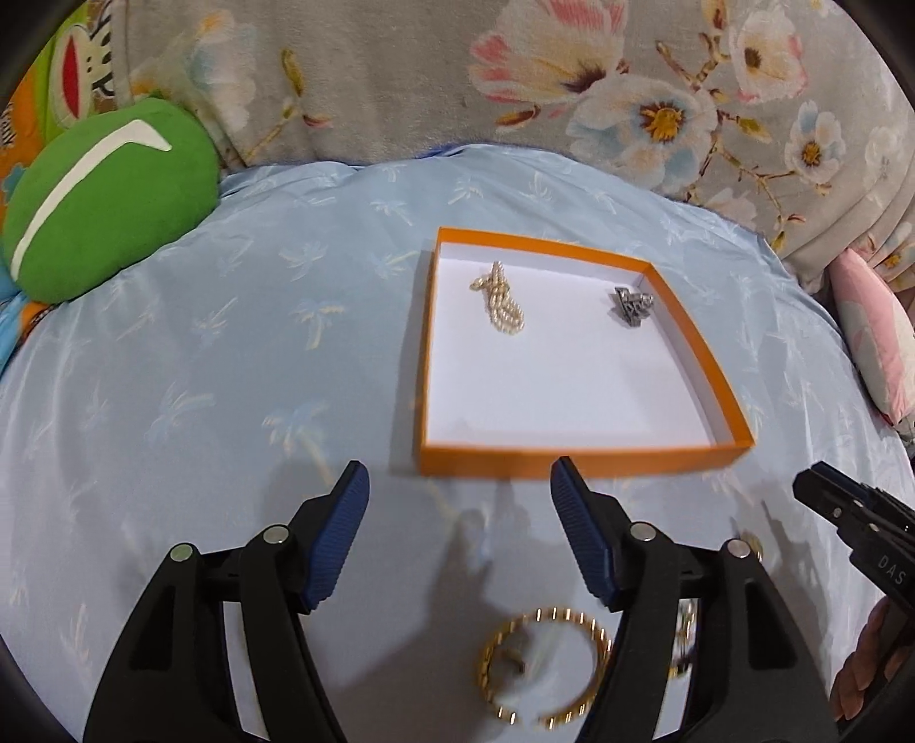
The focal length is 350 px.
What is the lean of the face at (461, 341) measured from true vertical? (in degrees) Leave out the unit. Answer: 89
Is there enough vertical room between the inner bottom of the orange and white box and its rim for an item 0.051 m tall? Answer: no
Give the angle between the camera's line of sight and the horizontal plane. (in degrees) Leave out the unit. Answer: 48
